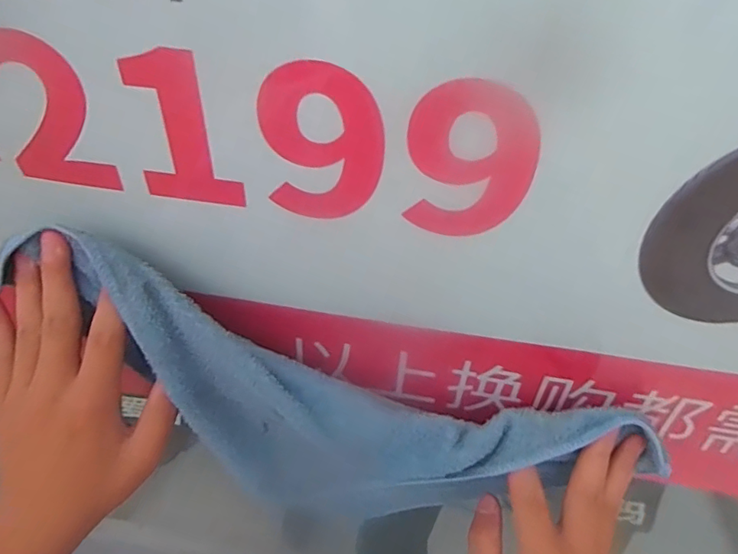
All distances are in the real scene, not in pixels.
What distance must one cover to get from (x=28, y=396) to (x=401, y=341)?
8.67 inches

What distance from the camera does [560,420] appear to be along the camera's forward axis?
0.316m

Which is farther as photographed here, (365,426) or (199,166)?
(365,426)

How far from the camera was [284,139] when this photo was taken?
24.2 centimetres

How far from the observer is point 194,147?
0.254 m

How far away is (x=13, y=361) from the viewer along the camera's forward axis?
0.973ft

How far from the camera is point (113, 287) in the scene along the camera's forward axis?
0.905ft

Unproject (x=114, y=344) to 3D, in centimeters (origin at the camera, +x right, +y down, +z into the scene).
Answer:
(-14.1, 3.8, 28.7)

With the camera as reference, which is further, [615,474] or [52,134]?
[615,474]

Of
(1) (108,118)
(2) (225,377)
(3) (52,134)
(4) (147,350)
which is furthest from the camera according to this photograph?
(1) (108,118)

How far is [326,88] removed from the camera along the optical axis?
0.732 feet

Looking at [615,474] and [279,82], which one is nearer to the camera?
[279,82]

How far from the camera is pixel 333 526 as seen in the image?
1568mm

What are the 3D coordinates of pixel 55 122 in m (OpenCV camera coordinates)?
(-0.156, -0.077, 0.254)

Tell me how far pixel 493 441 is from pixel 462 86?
0.708ft

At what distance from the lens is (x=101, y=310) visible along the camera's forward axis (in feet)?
0.930

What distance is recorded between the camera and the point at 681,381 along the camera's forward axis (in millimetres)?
322

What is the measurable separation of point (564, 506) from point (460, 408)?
86mm

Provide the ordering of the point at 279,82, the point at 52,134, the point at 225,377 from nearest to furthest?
the point at 279,82
the point at 52,134
the point at 225,377

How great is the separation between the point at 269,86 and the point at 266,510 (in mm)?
1688

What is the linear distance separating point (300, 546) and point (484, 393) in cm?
148.2

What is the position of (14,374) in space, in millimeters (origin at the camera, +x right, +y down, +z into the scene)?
(-203, 56, 296)

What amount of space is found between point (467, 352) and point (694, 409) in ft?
0.488
